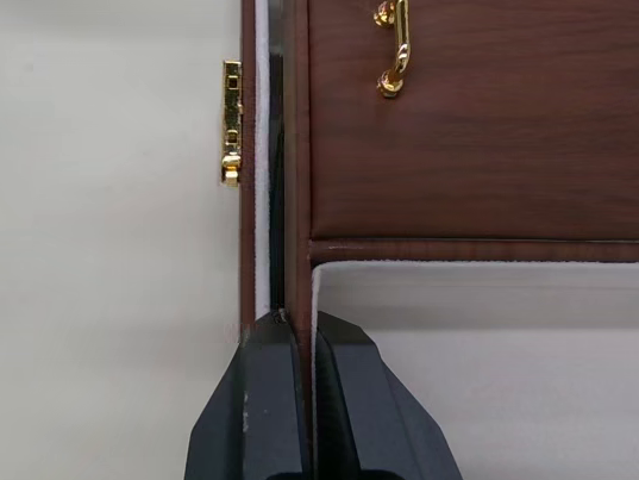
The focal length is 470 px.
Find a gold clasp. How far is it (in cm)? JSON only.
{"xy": [231, 92], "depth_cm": 11.8}
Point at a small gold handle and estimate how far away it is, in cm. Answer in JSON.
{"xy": [387, 83], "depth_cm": 8.6}
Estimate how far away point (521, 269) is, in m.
0.105
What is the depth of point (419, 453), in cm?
6.1
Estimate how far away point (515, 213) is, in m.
0.086
